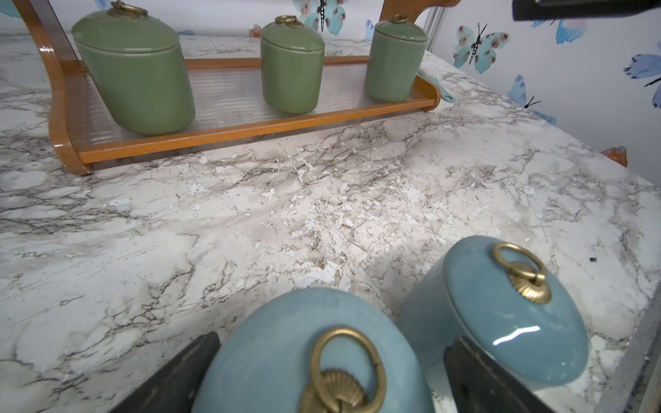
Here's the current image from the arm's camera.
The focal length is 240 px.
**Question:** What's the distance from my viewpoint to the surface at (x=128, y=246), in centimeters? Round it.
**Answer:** 18 centimeters

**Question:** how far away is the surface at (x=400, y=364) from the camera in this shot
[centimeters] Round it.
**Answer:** 8 centimeters

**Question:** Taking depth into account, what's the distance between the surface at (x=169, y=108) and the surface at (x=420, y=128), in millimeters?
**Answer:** 341 millimeters

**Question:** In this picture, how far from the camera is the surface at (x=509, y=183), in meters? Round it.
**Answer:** 0.34 meters

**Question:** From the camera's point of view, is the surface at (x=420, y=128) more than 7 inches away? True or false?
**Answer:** True

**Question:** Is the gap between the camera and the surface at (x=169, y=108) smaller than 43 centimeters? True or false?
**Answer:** True

